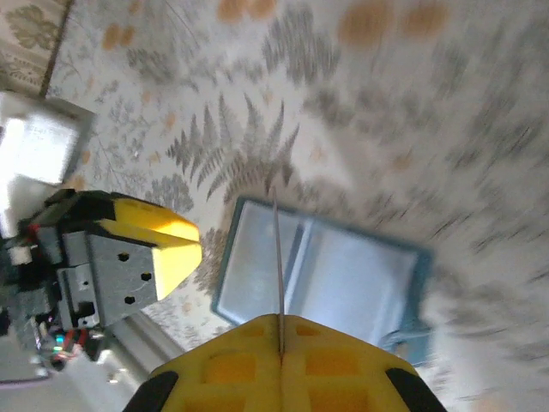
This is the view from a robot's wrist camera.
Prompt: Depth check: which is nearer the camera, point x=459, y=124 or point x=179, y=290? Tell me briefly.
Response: The closer one is point x=459, y=124.

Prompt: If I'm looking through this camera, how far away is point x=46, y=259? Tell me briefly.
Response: Maybe 18.0 cm.

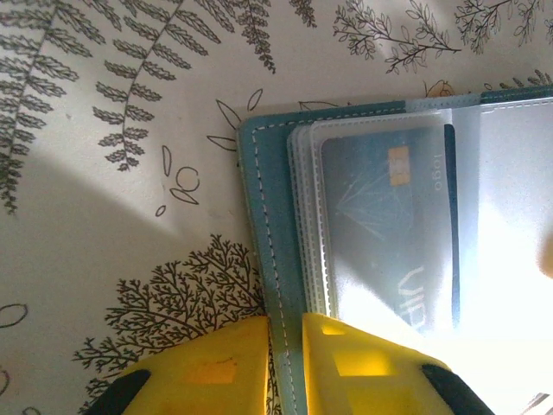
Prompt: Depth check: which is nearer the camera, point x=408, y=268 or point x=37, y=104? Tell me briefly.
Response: The closer one is point x=37, y=104.

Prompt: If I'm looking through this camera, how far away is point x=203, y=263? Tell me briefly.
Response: Maybe 8.5 cm.

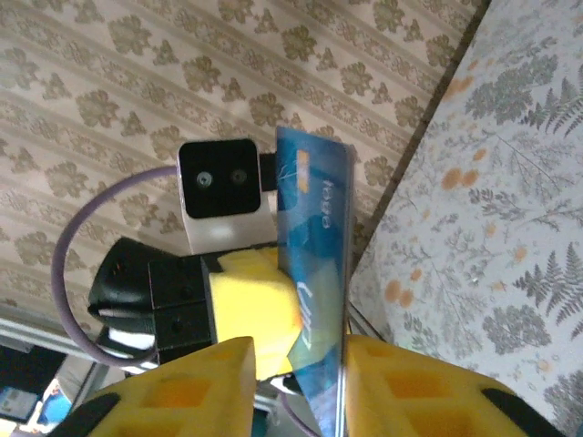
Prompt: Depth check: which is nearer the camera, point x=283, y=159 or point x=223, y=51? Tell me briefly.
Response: The closer one is point x=283, y=159.

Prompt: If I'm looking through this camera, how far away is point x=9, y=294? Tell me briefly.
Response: Maybe 65.2 cm.

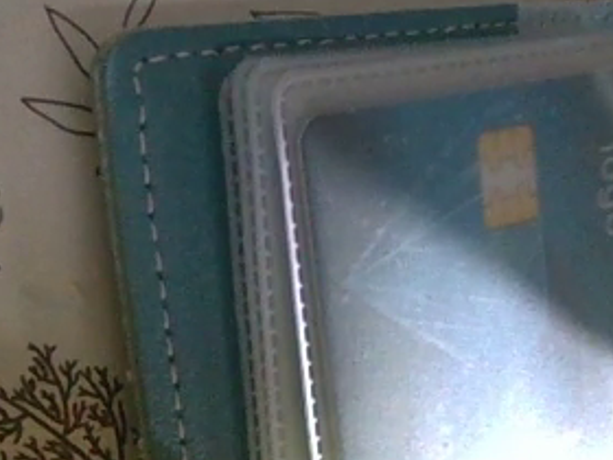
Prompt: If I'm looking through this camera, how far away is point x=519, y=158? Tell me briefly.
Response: Maybe 10.5 cm.

